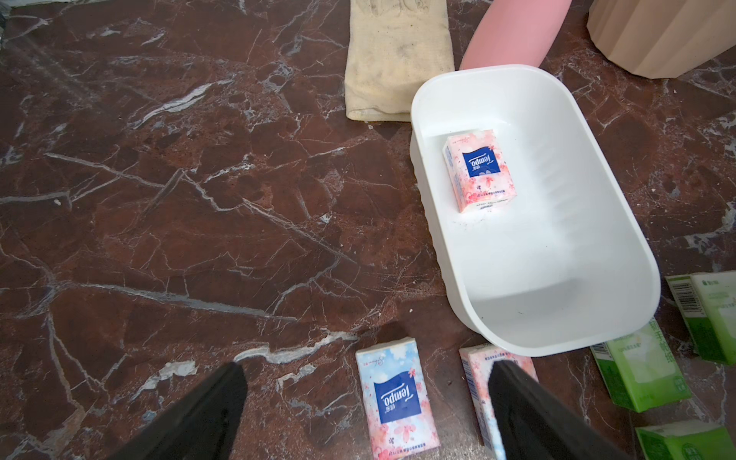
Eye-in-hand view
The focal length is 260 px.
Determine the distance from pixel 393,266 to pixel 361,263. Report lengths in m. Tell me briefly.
Around 0.032 m, point to point.
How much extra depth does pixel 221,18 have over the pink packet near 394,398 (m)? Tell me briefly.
0.151 m.
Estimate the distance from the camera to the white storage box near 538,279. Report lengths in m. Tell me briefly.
Depth: 0.261 m.
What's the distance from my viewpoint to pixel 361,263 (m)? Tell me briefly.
Close to 0.261 m.
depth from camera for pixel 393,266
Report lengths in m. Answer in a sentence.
Its depth is about 0.262 m.
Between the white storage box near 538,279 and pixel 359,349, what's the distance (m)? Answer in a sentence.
It's about 0.191 m.
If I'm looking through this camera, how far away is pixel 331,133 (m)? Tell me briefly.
Roughly 0.305 m.
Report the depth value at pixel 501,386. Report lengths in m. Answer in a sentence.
The camera is 0.087 m from pixel 501,386.
